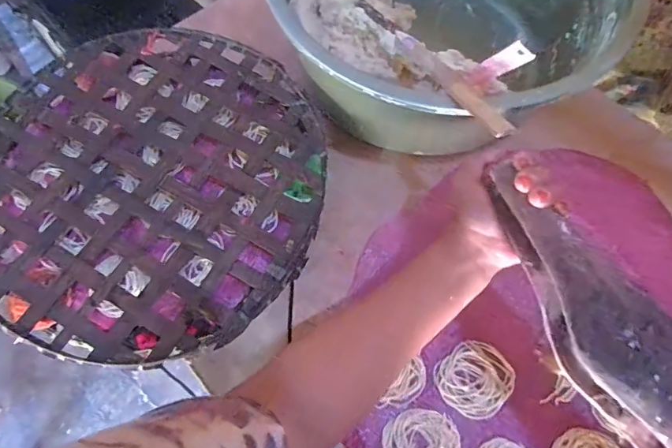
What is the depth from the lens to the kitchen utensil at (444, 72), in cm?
46.1
